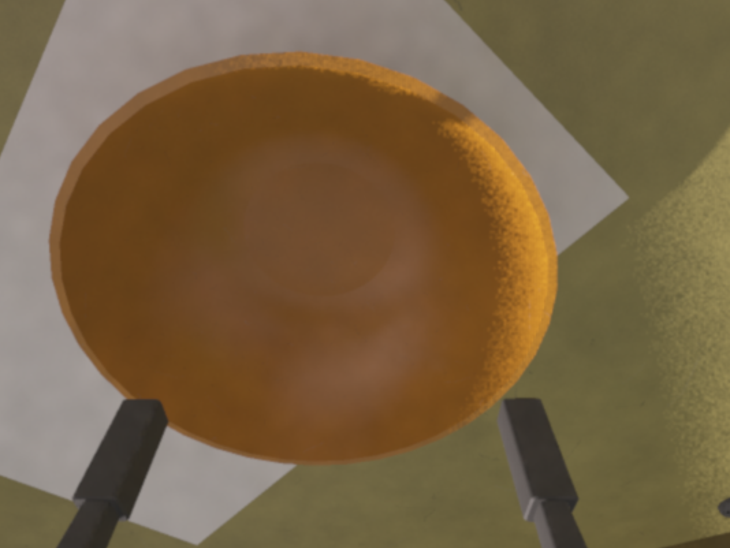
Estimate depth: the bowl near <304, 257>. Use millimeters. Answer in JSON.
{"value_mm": 211}
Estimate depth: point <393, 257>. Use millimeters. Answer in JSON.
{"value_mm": 211}
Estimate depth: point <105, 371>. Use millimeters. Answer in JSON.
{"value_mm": 169}
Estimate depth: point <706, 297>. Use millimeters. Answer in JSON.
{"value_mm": 235}
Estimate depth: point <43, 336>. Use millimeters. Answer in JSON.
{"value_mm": 239}
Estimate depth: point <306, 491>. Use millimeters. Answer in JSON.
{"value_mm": 321}
